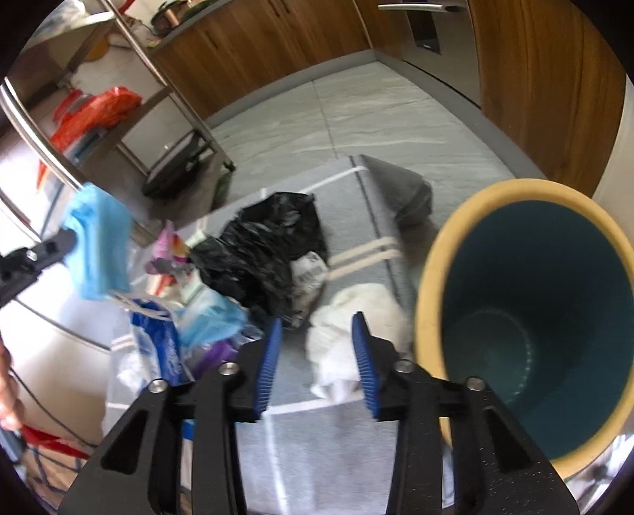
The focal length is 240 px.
Please compare the surface at (x=480, y=235) and the surface at (x=289, y=201) and say which is nearer to the camera. Answer: the surface at (x=480, y=235)
Give the depth of the surface at (x=467, y=216) relative to the camera. Give it in centimeters. Answer: 17 cm
I need to know which is nearer the camera, the surface at (x=338, y=448) or the surface at (x=308, y=393). Answer: the surface at (x=338, y=448)
I'd like the distance from the camera to the surface at (x=346, y=285). Give it in centimeters. Answer: 22 cm
